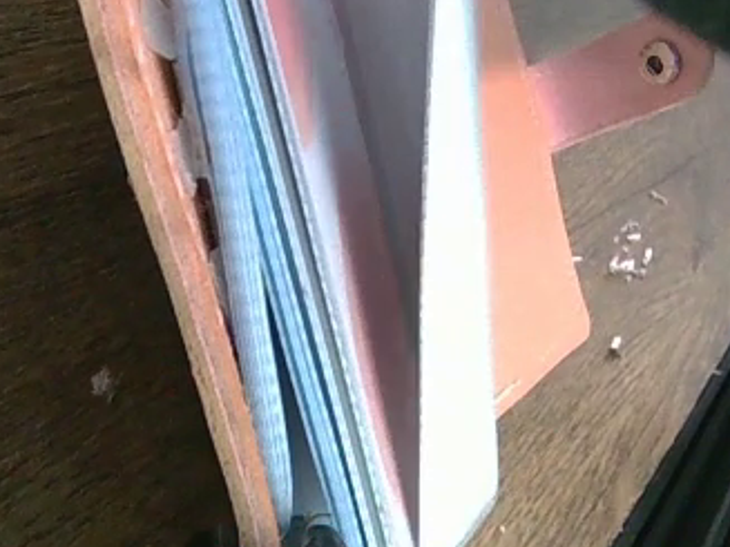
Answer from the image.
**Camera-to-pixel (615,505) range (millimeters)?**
253

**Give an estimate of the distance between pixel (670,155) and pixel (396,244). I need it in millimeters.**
232

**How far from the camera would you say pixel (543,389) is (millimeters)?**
221

